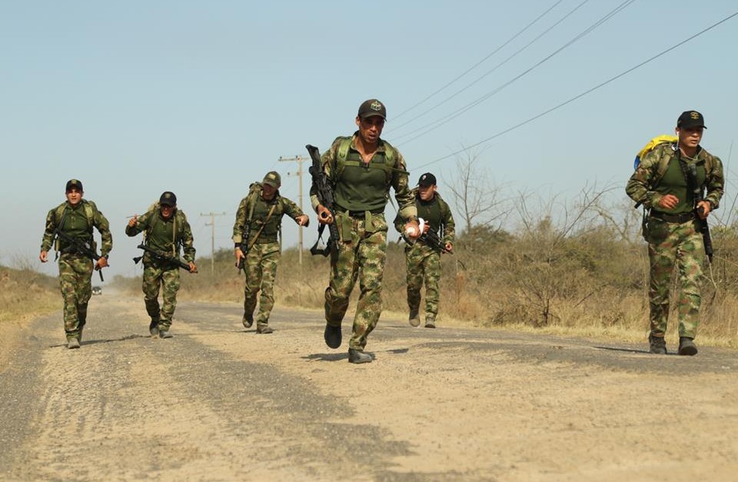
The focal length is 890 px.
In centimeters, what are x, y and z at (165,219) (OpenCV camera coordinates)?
(-289, -31, 1263)

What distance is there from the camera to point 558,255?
16156 millimetres

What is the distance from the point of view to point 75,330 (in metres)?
11.8

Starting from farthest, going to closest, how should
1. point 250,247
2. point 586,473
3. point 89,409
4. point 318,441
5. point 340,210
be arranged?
point 250,247, point 340,210, point 89,409, point 318,441, point 586,473

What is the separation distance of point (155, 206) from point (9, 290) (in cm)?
3109

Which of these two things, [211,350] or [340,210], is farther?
[211,350]

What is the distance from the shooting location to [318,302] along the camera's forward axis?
87.4 ft

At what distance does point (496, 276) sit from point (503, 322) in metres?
3.56

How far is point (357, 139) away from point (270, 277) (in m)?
5.66

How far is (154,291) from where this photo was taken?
41.5 feet

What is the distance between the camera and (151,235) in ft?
41.1

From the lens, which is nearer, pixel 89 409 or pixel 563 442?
pixel 563 442

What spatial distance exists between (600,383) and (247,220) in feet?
26.6

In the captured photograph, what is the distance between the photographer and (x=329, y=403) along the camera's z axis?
5777 mm

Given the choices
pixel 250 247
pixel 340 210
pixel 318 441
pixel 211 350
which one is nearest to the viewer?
pixel 318 441

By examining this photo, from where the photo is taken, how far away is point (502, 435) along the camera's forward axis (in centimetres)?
449

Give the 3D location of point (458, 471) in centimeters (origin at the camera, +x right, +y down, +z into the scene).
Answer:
(39, 102, 391)

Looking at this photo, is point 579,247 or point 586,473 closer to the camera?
point 586,473

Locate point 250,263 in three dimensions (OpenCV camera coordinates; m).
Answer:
(-1.75, 0.33, 13.09)

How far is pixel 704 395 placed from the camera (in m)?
5.17

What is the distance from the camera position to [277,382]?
6.88 meters

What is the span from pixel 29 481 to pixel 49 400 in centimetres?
282

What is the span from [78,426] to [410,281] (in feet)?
28.8
